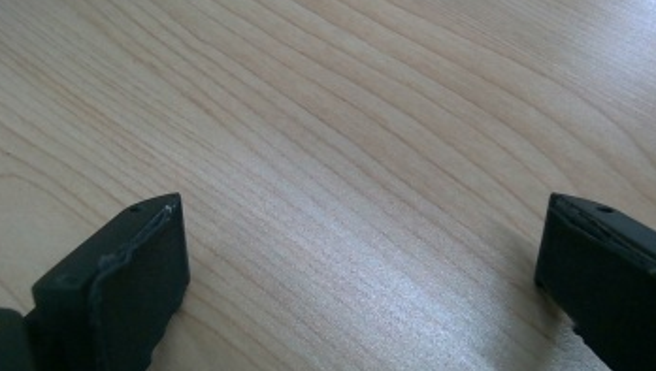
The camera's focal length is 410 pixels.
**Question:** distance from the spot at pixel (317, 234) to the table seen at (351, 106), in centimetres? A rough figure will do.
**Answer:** 4 centimetres.

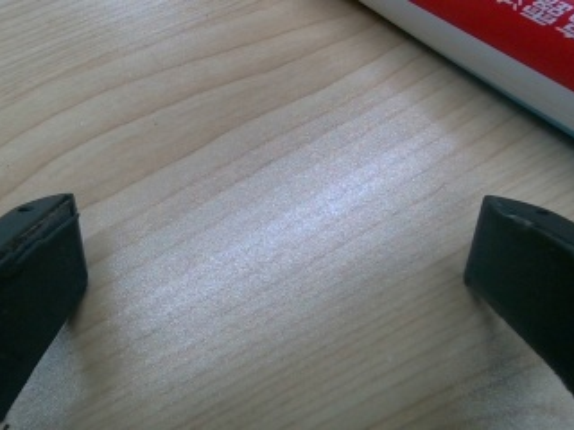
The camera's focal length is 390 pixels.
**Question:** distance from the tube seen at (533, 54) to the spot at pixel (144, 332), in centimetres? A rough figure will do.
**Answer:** 12 centimetres.

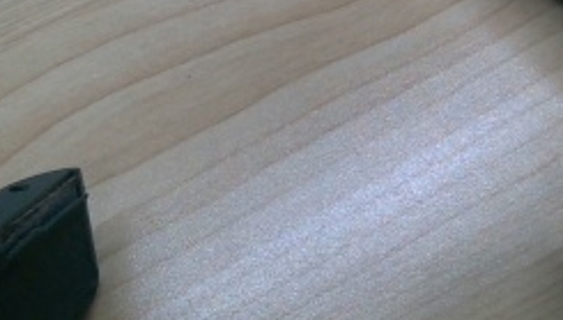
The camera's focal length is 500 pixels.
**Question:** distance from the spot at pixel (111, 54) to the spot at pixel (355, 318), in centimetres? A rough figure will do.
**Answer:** 8 centimetres.

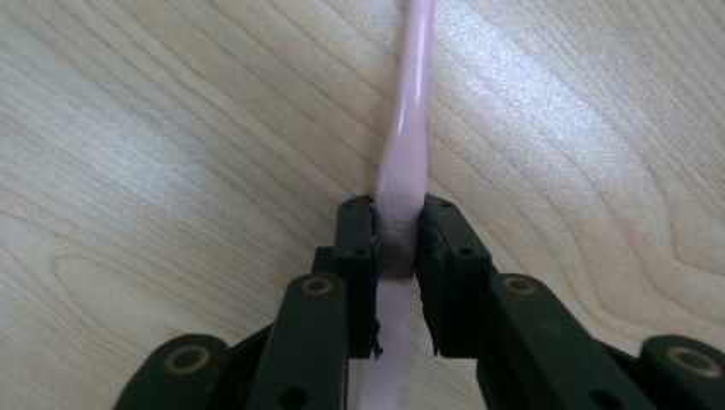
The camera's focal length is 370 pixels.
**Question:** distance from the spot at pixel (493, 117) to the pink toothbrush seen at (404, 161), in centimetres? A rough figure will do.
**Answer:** 3 centimetres.

